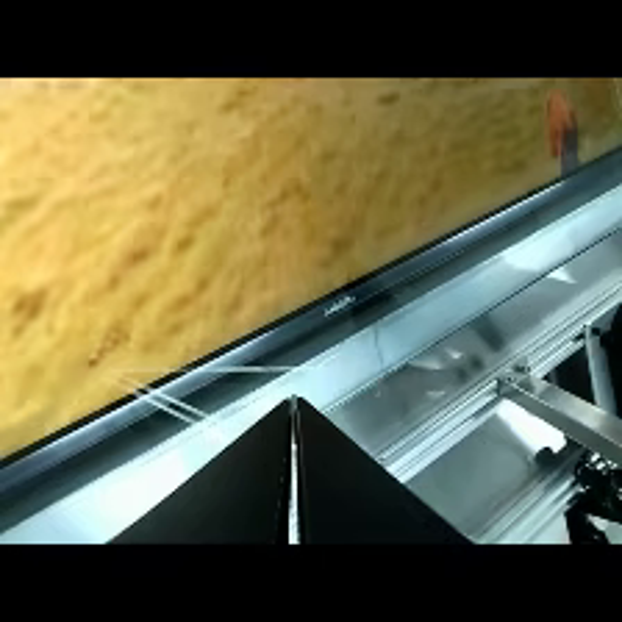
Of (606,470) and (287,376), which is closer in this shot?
(287,376)

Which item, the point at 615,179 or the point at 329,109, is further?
the point at 615,179

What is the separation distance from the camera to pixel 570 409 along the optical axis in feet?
1.53

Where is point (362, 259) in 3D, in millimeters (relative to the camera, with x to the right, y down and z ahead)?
(53, -45, 488)

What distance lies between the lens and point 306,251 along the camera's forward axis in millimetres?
457

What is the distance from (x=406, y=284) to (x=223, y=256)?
0.530 feet

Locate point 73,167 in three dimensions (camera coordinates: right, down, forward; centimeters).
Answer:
(-11.7, -8.3, 36.1)

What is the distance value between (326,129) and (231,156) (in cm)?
7.7

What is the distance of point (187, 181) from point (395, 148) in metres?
0.17

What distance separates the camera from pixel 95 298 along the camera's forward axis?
377mm

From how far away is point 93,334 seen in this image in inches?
14.89

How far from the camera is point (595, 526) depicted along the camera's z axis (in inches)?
24.99

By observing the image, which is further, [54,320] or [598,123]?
[598,123]

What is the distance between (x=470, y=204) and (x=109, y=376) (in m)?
0.32

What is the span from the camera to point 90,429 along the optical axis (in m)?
0.38

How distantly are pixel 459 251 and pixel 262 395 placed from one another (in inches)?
8.65

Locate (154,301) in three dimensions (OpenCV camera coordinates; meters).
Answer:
(-0.081, -0.012, 0.397)

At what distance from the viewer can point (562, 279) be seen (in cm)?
60.7

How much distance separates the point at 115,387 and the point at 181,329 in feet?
0.17

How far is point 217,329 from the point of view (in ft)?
1.39

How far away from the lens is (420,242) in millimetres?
519
